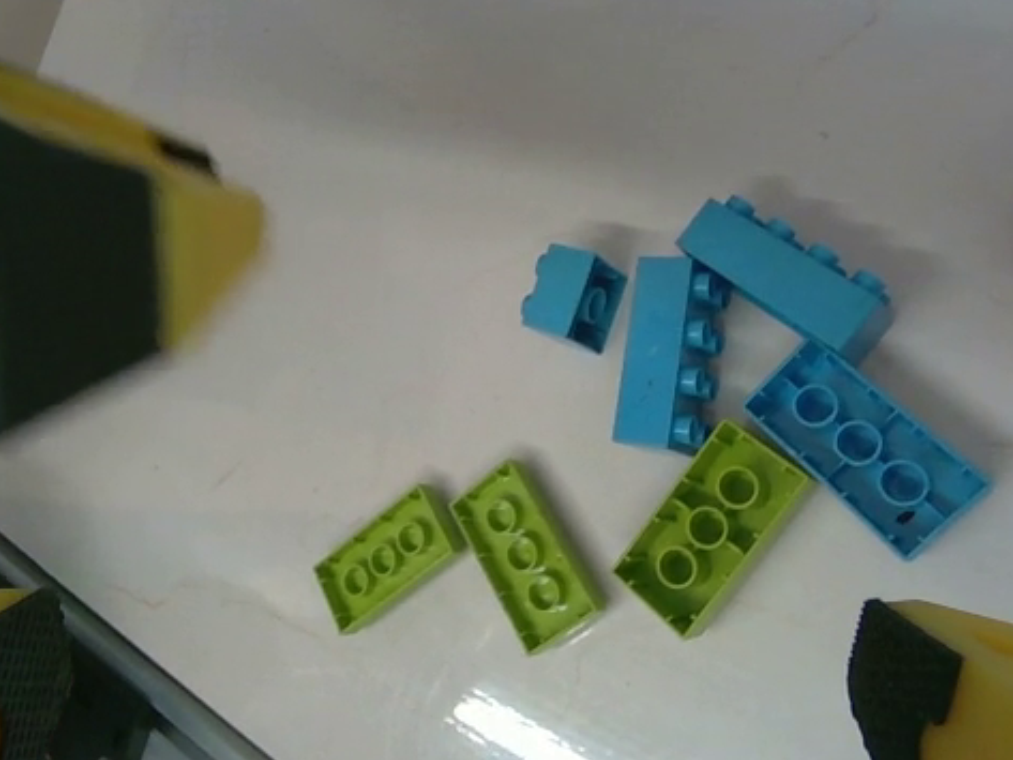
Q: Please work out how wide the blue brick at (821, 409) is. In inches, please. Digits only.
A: 1.2
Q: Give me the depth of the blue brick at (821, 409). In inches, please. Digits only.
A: 10.2
